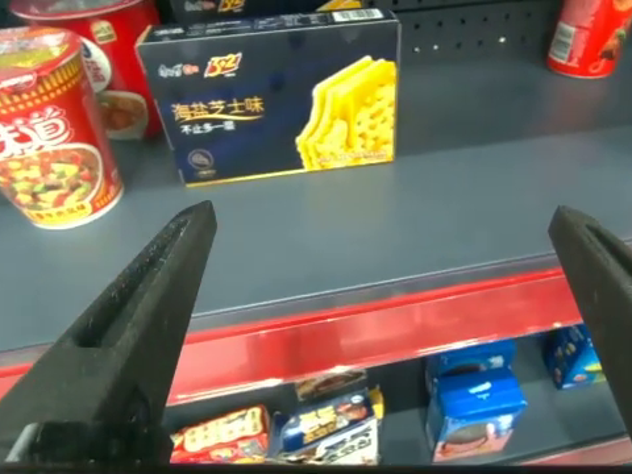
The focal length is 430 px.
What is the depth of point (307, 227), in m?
0.288
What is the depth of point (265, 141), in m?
0.303
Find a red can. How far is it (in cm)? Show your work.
Location: (595, 20)
Edge pixels: (559, 23), (623, 44)
Span in the image = √((623 - 559)² + (44 - 23)²) = 67 px
Physical span ≈ 6.3 cm
Depth = focal length · physical span / span in the image = 430 · 6.3 / 67 = 40.4 cm
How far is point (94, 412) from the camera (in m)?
0.066
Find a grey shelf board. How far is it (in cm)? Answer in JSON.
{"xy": [526, 140], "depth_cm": 35.9}
